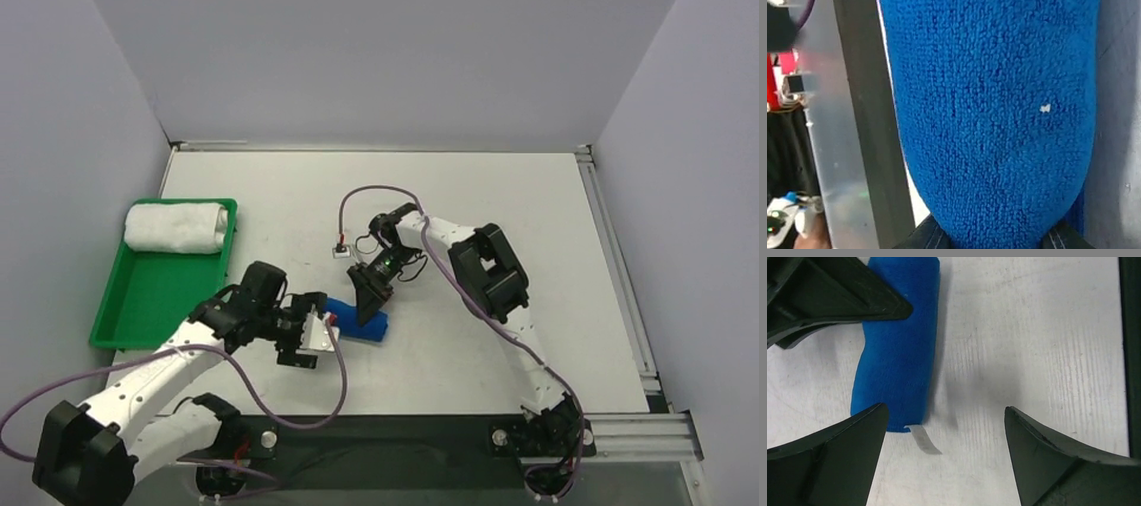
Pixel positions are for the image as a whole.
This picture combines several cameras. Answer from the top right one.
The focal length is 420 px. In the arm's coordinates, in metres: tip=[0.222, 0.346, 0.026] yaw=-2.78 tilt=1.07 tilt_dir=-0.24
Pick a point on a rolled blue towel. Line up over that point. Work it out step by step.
Rolled blue towel: at (991, 67)
Going straight down, the gripper lands at: (1045, 196)
Gap right in the picture ≈ 0.034 m (measured parallel to the ground, though from here the point appears left of the landing spot)
Gap up in the picture ≈ 0.057 m
Picture right, in the arm's axes = (cos(yaw), sin(yaw)) = (cos(-2.78), sin(-2.78)) = (-0.935, -0.354)
Picture up, in the arm's axes = (-sin(yaw), cos(yaw)) = (0.354, -0.935)
Move = gap right * picture right + gap up * picture up = 0.034 * (-0.935, -0.354) + 0.057 * (0.354, -0.935) = (-0.012, -0.065) m
Goal = tip + move = (0.222, 0.346) + (-0.012, -0.065) = (0.210, 0.281) m
Length of the move = sqrt((-0.012)^2 + (-0.065)^2) = 0.066 m
Lined up before the move (within 0.02 m)? 0.066 >= 0.02, so no
